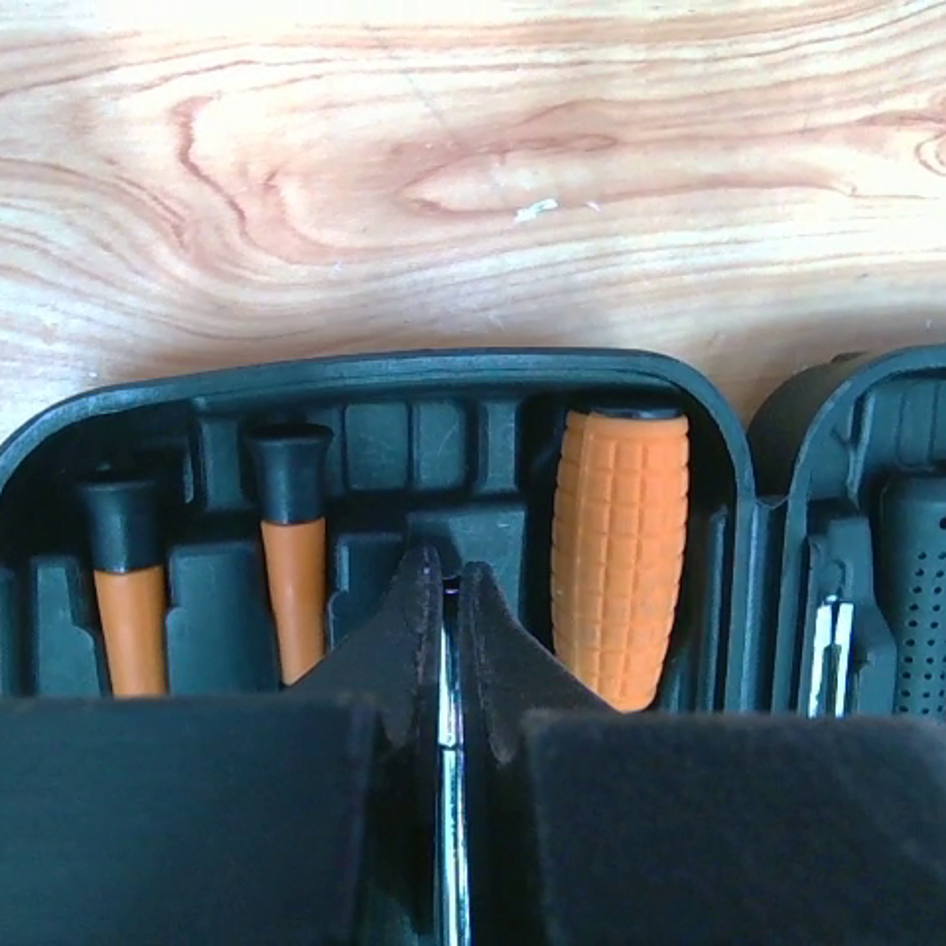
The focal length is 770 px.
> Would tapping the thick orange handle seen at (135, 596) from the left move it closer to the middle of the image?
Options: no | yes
yes
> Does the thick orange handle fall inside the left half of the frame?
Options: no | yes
yes
